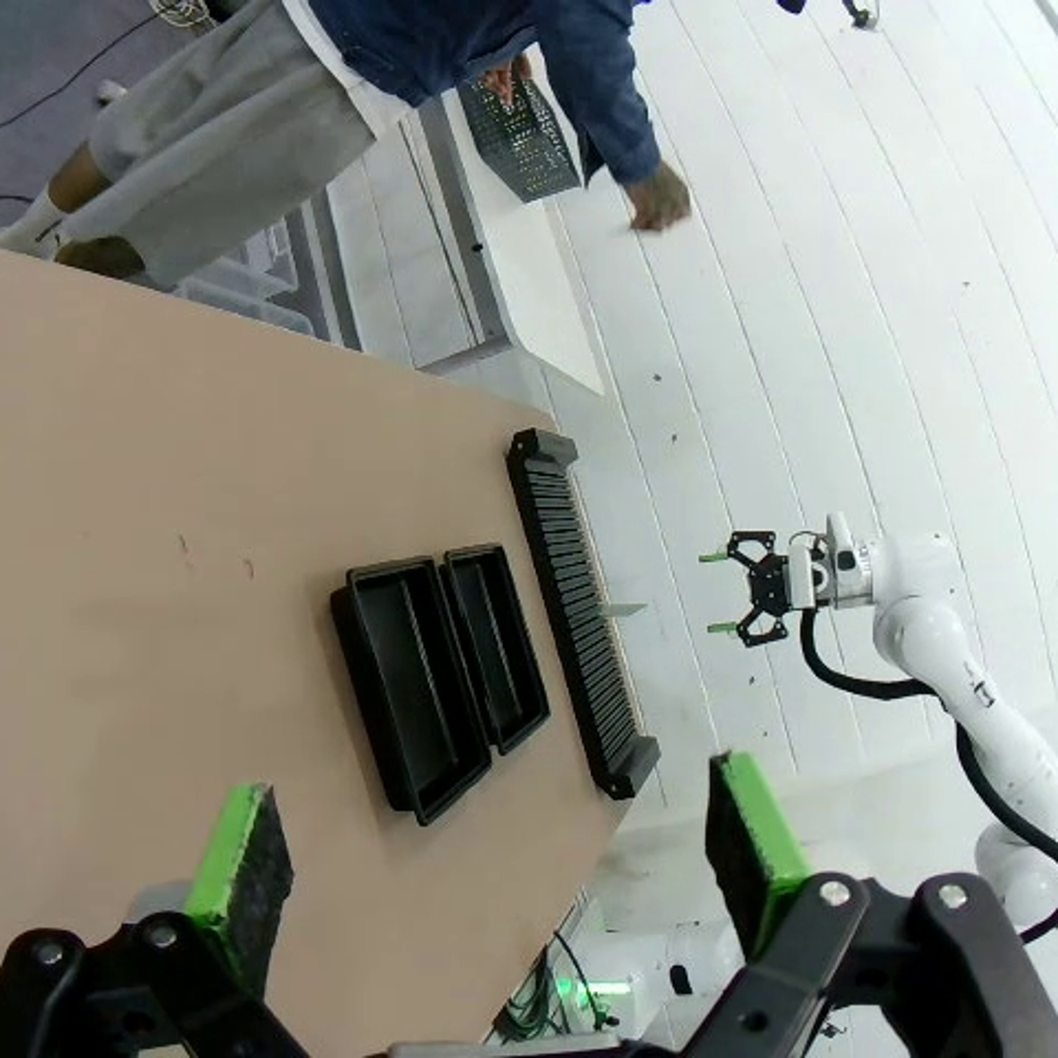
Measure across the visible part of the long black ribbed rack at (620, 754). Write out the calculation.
Actual size ~ 47.7 cm
Opposite edges: (534, 430), (633, 794)
Size in the image = sqrt((633 - 534)**2 + (794 - 430)**2) = 377 px
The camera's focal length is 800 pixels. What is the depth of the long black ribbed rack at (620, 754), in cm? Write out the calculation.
Distance = focal length * actual size / size in the image = 800 * 47.7 / 377 = 101.2 cm
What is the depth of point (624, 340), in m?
2.108
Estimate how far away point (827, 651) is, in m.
1.959
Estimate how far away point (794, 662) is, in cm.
196.9
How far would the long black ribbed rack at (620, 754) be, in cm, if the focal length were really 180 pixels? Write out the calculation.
Distance = focal length * actual size / size in the image = 180 * 47.7 / 377 = 22.8 cm
